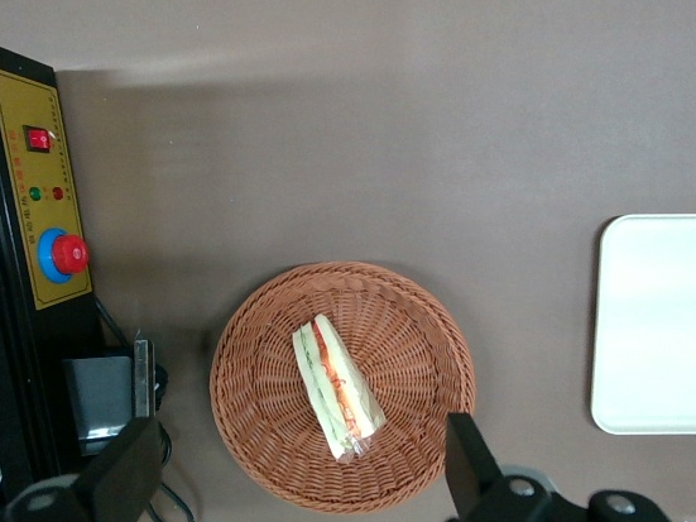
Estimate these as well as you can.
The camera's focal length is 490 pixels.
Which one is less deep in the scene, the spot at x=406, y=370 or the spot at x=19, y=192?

The spot at x=19, y=192

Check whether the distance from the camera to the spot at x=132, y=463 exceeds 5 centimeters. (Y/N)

Y

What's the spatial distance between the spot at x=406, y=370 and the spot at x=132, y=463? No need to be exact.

47 centimeters

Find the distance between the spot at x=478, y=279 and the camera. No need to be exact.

57 centimeters

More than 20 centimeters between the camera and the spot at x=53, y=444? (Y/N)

Y

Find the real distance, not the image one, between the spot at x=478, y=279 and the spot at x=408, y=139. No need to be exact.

18 centimeters

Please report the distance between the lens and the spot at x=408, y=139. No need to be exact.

55 centimeters

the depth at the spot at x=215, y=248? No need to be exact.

58 centimeters

